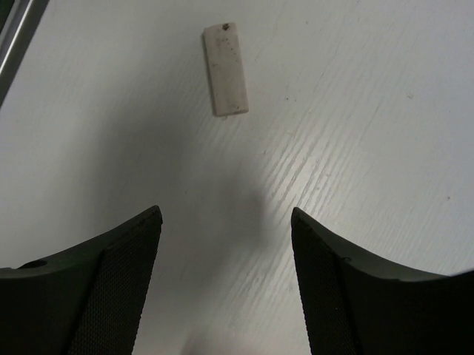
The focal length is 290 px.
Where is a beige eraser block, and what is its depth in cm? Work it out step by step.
Location: (221, 40)
Edge pixels: (219, 24), (232, 114)
Span in the image = √((232 - 219)² + (114 - 24)²) = 91 px
Actual span ≈ 5.7 cm
Distance from the camera = focal length · actual span / span in the image = 290 · 5.7 / 91 = 18.2 cm
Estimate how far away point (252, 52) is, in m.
0.187
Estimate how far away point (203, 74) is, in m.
0.188
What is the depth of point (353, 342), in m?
0.072
